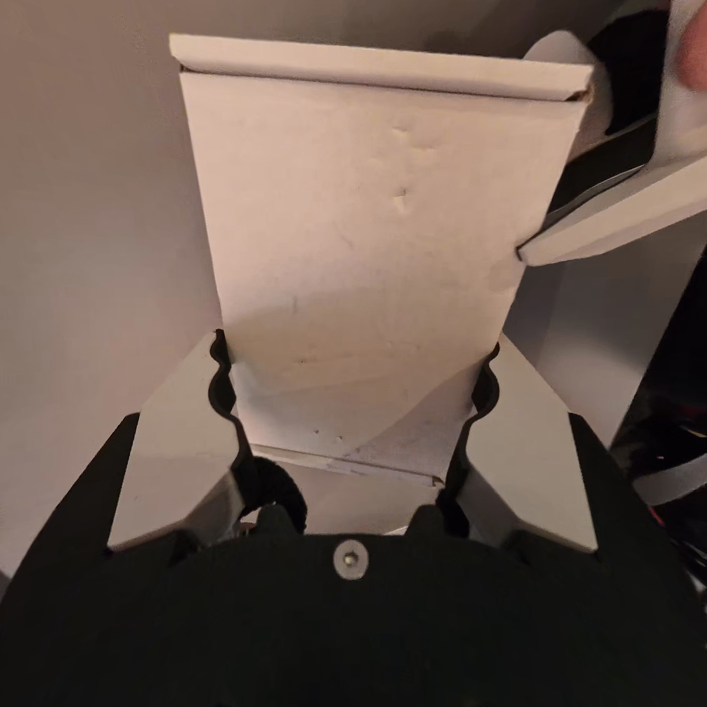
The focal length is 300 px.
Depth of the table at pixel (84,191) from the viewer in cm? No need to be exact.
Along the camera's viewing axis, the table at pixel (84,191) is 13 cm out.

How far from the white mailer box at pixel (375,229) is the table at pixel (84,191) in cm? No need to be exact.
The segment joining the table at pixel (84,191) and the white mailer box at pixel (375,229) has a length of 13 cm.

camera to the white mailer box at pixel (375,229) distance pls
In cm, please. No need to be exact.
The distance from the camera to the white mailer box at pixel (375,229) is 9 cm.

